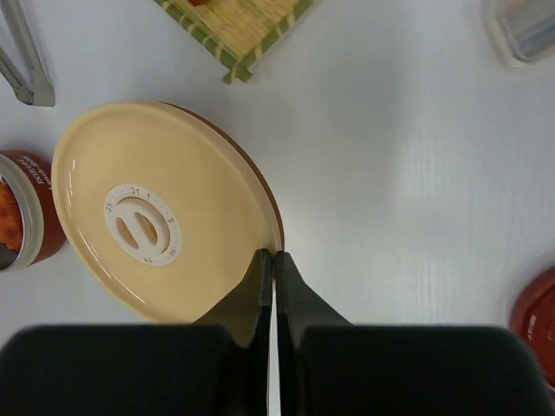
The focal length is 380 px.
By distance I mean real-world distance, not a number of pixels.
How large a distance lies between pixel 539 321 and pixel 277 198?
212 mm

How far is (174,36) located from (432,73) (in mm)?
202

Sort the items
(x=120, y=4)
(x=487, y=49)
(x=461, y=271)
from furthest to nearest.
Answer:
(x=120, y=4), (x=461, y=271), (x=487, y=49)

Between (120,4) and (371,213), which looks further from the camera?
(120,4)

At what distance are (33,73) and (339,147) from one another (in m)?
0.287

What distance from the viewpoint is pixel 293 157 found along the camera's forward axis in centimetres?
29.8

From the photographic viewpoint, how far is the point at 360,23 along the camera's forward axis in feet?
0.871

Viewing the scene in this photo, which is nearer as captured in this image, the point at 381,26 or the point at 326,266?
the point at 381,26

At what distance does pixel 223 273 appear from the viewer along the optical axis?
0.162 meters

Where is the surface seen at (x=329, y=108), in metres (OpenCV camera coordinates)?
(0.039, -0.075, 0.283)

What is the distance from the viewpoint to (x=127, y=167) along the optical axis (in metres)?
0.156

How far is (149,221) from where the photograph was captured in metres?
0.165

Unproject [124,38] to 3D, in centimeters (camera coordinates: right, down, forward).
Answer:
(-13.0, -14.4, 31.8)

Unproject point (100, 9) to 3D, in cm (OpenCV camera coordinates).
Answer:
(-15.1, -17.0, 31.9)

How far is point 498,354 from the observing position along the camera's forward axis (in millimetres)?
32

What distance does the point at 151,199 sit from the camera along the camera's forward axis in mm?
158

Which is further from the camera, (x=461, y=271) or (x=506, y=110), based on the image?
(x=461, y=271)

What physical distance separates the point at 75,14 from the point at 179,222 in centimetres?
27.9

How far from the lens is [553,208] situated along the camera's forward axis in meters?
0.255

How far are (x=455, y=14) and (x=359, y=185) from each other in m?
0.131

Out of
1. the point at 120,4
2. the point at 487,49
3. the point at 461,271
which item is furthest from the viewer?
the point at 120,4

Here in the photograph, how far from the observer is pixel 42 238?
13.35 inches

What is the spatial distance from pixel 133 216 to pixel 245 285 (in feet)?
0.269
